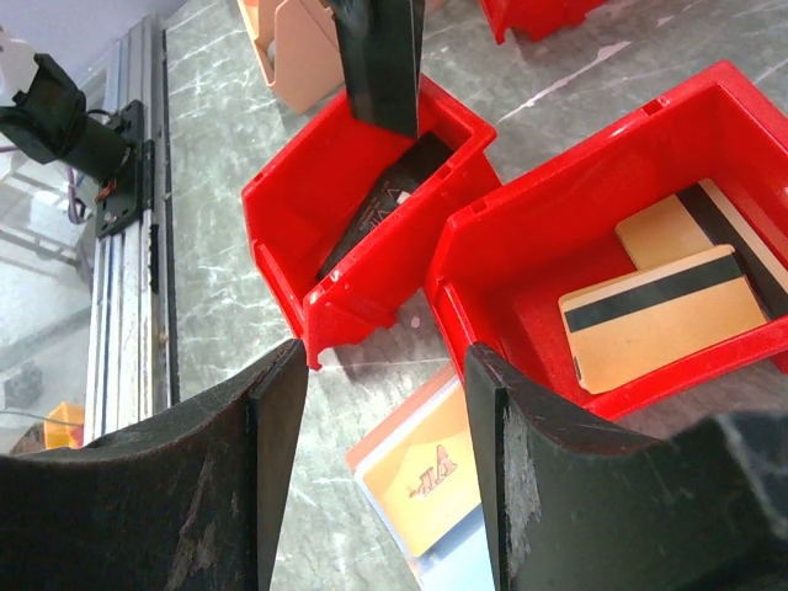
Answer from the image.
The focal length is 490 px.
so is the red bin at (537, 240) left of the tool tip or what
True or false? false
how far ahead along the gripper direction is the red bin at (537, 240)
(Unit: meters) Reply in plain English. That'd be 0.112 m.
